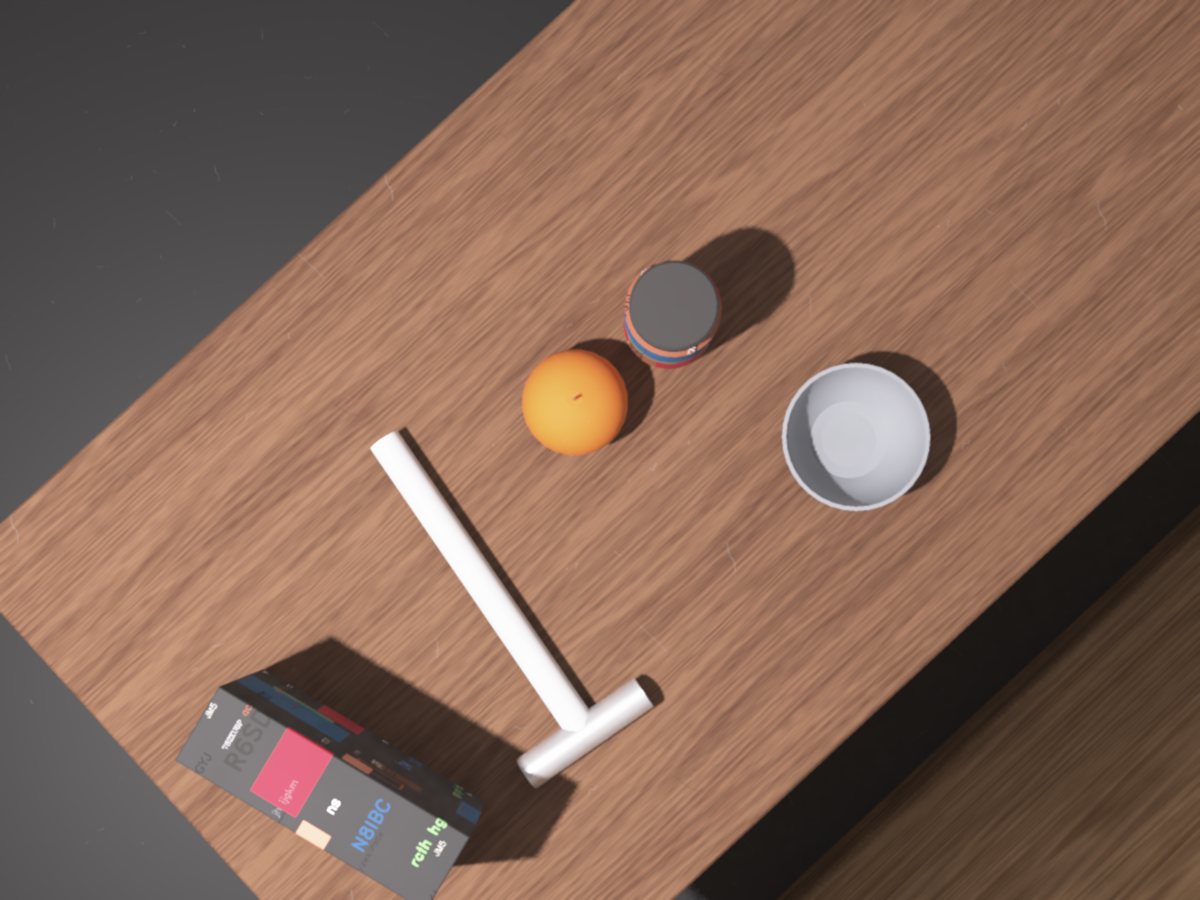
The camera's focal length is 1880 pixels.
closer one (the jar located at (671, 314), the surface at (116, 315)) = jar located at (671, 314)
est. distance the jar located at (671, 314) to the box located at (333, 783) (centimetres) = 40
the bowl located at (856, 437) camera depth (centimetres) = 146
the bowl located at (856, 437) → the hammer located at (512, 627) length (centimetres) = 30
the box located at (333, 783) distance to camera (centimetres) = 129
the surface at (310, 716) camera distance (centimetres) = 138
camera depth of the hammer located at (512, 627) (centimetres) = 144
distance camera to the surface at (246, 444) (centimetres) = 147
